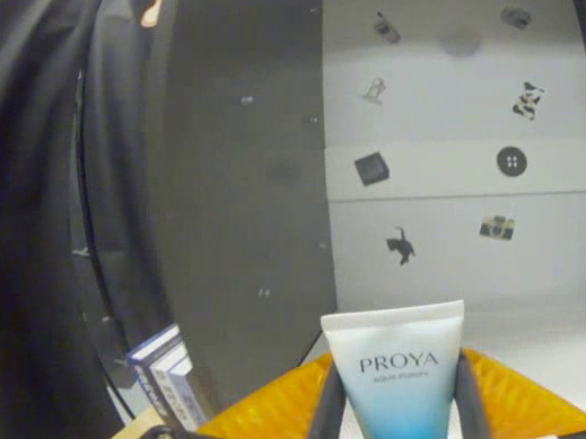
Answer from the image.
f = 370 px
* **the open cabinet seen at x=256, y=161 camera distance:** 28.3 cm
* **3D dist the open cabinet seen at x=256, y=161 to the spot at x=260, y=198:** 3.2 cm
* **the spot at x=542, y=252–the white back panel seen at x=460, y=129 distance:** 20.5 cm
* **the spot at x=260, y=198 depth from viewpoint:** 29.0 cm
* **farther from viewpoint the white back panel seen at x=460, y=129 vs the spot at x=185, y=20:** the white back panel seen at x=460, y=129
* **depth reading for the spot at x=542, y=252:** 37.6 cm
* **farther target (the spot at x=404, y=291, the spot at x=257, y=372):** the spot at x=404, y=291
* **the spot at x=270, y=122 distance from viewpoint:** 30.6 cm
